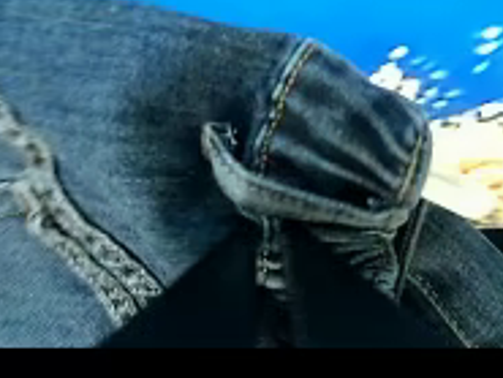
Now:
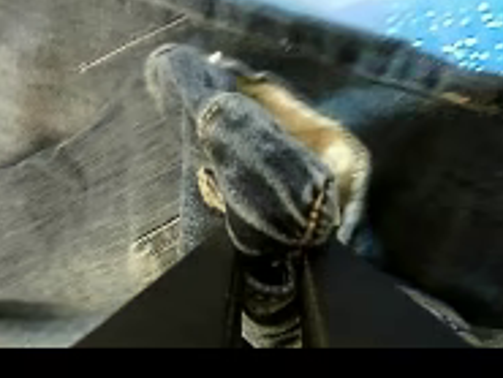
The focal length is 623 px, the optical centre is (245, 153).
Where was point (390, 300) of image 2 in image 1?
on the gripper
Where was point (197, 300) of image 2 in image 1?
on the gripper
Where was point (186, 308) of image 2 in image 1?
on the gripper
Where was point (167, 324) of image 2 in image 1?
on the gripper
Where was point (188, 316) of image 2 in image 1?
on the gripper
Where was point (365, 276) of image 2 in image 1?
on the gripper
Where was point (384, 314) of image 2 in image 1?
on the gripper
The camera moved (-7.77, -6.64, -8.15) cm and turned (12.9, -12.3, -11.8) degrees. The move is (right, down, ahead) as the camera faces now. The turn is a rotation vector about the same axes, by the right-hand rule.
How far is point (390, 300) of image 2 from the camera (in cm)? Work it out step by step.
Same point in image 1: it moves with the camera, so can't triangulate
Depth by eye ≈ 11.6 cm
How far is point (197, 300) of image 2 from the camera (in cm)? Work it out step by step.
Same point in image 1: it moves with the camera, so can't triangulate
Depth by eye ≈ 11.5 cm
